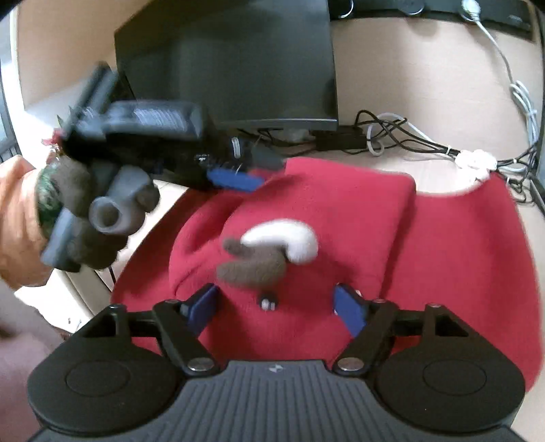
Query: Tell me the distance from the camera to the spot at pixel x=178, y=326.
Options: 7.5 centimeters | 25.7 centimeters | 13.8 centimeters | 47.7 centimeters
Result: 7.5 centimeters
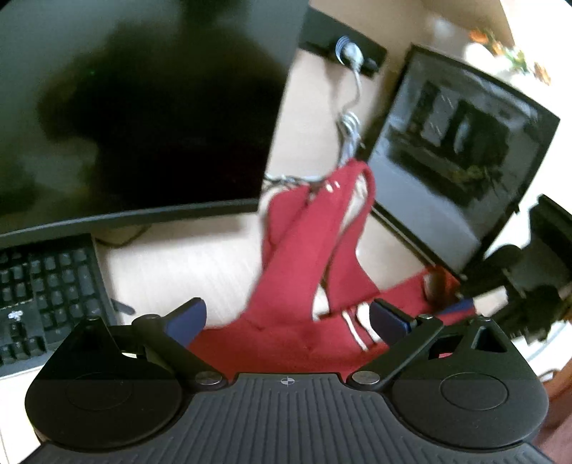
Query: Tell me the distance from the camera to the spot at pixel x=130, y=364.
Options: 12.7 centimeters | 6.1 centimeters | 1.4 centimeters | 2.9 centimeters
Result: 6.1 centimeters
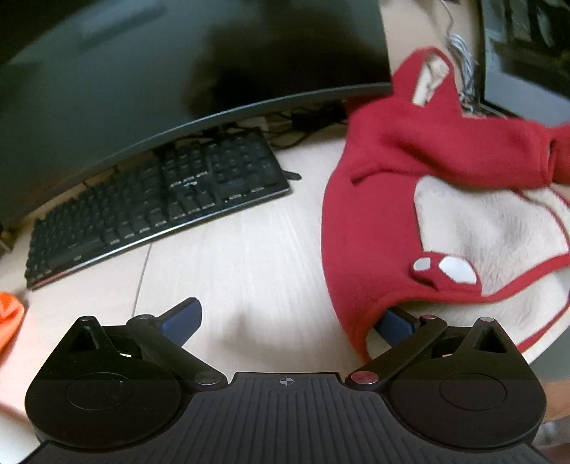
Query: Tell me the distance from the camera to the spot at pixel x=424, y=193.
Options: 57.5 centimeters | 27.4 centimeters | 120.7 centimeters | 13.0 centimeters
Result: 27.4 centimeters
